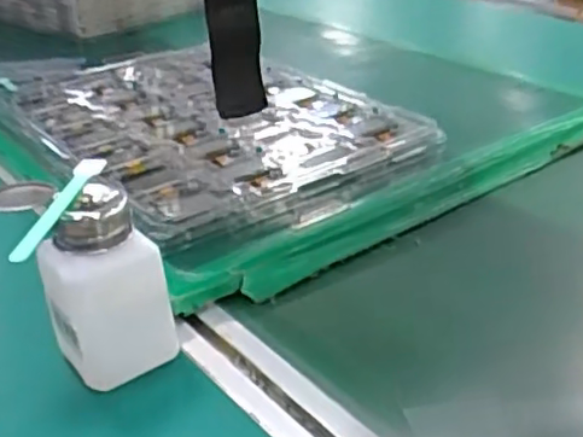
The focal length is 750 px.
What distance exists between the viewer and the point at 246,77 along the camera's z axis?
325mm

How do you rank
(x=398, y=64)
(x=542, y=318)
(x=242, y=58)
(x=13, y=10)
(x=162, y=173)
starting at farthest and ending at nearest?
(x=13, y=10) > (x=398, y=64) > (x=162, y=173) > (x=542, y=318) > (x=242, y=58)

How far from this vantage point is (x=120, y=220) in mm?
378

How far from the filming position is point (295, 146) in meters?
0.60

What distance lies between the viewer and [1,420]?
0.39m

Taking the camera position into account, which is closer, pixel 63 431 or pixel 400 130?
pixel 63 431

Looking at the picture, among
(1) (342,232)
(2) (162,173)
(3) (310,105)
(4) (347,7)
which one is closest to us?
(1) (342,232)

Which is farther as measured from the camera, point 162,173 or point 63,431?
point 162,173

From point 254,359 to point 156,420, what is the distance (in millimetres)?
68

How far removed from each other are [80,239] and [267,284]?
143 millimetres

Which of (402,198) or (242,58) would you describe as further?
(402,198)

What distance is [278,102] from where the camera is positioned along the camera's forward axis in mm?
699

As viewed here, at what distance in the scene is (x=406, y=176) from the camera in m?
0.57

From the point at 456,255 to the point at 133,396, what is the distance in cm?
23.4

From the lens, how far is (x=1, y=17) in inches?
40.81

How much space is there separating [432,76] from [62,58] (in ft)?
1.38

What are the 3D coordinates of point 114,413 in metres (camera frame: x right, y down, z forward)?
(-0.091, 0.101, 0.387)

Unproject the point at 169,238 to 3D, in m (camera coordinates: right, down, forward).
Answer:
(-0.080, 0.013, 0.491)

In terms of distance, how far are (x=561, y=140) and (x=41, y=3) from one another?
684 millimetres

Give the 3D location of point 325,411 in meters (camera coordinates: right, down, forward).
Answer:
(0.017, 0.099, 0.381)

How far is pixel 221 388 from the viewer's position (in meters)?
0.40

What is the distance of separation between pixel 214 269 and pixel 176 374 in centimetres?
8.1

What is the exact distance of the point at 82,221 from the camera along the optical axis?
36.3cm
